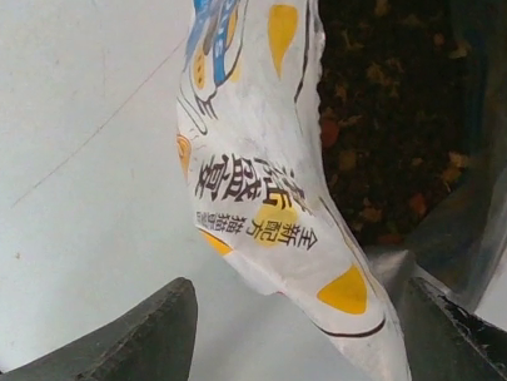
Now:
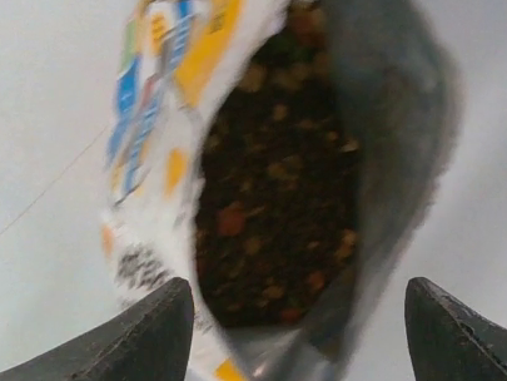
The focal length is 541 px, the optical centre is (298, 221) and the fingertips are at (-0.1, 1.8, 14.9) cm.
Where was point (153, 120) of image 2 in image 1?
out of view
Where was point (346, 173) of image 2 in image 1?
[454, 84]
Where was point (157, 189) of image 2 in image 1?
[259, 64]
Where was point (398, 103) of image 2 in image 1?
out of view
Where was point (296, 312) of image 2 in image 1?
[395, 238]
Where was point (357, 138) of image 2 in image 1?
[469, 41]
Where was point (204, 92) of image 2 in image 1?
out of view
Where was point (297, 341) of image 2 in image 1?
[406, 264]
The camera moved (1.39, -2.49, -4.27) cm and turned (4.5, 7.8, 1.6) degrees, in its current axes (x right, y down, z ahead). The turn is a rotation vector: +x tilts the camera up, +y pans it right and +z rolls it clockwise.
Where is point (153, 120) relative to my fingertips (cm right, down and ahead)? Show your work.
Same point in image 1: out of view, so can't triangulate
Estimated depth ≈ 25.2 cm
Right of the camera = (x - centre x) * depth / focal length = (153 - 298) * 25.2 / 541 = -6.8 cm
Down from the camera = (y - centre y) * depth / focal length = (120 - 221) * 25.2 / 541 = -4.7 cm
From the fingertips = (right, down, depth) - fingertips = (-6.8, -4.7, 25.2) - (-0.1, 1.8, 14.9) = (-6.7, -6.5, 10.3) cm
Between the fingers? no
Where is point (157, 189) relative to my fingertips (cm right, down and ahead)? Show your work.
Same point in image 1: (259, 64)
Lens distortion: small
Corrected for the turn = (259, 64) rotated by (-4.5, -7.8, -1.6) degrees = (181, 109)
Disparity in y = 109 - 189 = -80 px
Pixels from centre = 109 - 221 = -112 px
Depth = (focal length * move down - pixels from centre * move ahead) / disparity = (541 * (-2.49) - (-112) * (-4.27)) / (-80) = (-1347.09 - 478.24) / (-80) = -1825.33 / (-80) = 22.8 cm
Right of the camera = (x - centre x) * depth / focal length = (157 - 298) * 22.8 / 541 = -5.9 cm
Down from the camera = (y - centre y) * depth / focal length = (189 - 221) * 22.8 / 541 = -1.3 cm
From the fingertips = (right, down, depth) - fingertips = (-5.9, -1.3, 22.8) - (-0.1, 1.8, 14.9) = (-5.8, -3.1, 7.9) cm
Between the fingers? no
